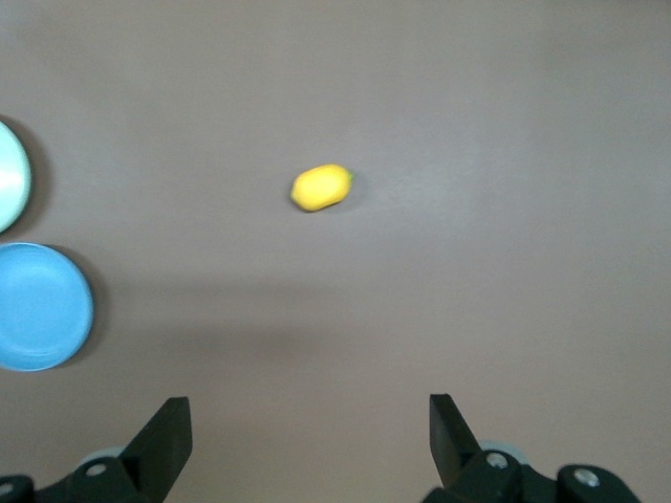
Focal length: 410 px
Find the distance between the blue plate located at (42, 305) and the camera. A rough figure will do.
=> 0.63 metres
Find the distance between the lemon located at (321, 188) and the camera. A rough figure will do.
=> 0.57 metres
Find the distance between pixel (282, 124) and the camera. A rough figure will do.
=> 0.61 metres
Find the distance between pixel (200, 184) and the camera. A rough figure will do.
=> 0.62 metres
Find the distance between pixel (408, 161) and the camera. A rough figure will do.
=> 0.62 metres
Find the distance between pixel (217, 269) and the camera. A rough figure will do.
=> 0.63 metres
